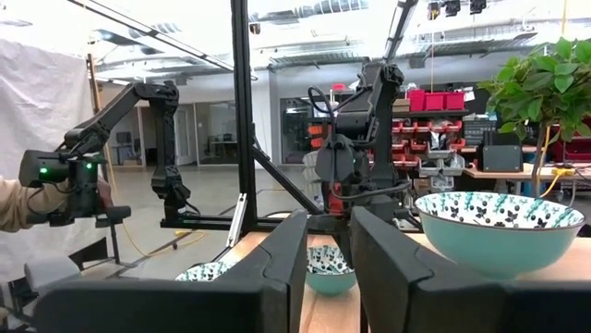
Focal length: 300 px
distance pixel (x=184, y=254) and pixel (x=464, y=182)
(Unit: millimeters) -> 2723 mm.
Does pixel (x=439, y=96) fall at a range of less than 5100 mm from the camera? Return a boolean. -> True
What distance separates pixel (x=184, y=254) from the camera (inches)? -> 119.4 in.
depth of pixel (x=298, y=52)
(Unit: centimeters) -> 529.2 cm.
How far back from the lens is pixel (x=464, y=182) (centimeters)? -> 249.8 cm.
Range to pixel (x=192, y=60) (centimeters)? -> 528.9 cm.
